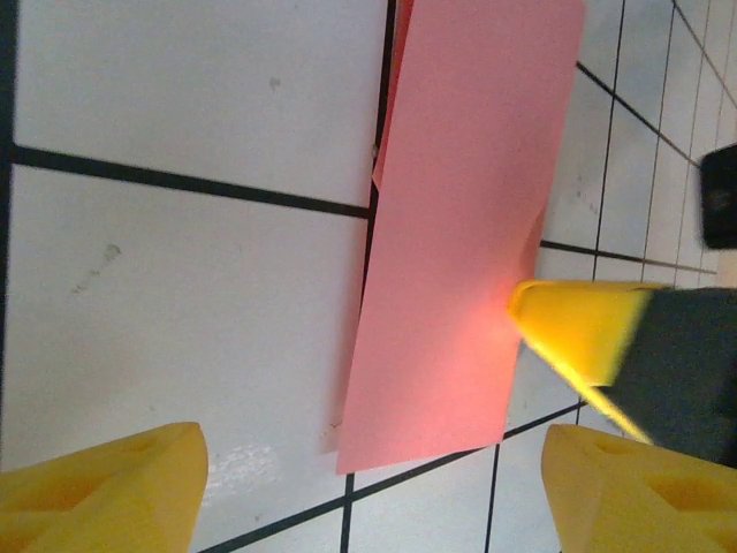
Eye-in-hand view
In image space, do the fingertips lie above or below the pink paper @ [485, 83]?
below
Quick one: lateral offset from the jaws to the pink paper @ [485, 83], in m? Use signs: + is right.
+0.046
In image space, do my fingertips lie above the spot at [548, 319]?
no
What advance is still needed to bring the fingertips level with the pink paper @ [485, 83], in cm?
13.2
